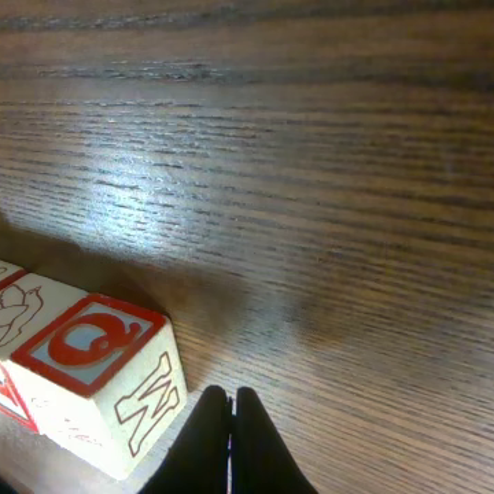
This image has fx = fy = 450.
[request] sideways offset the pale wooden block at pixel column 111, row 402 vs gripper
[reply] Left 2.6 cm.
